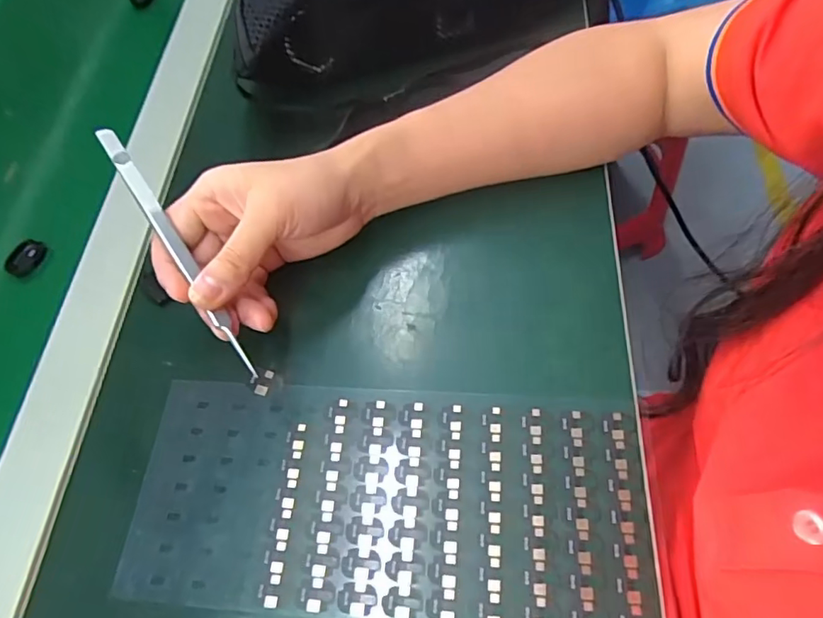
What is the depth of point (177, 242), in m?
0.287
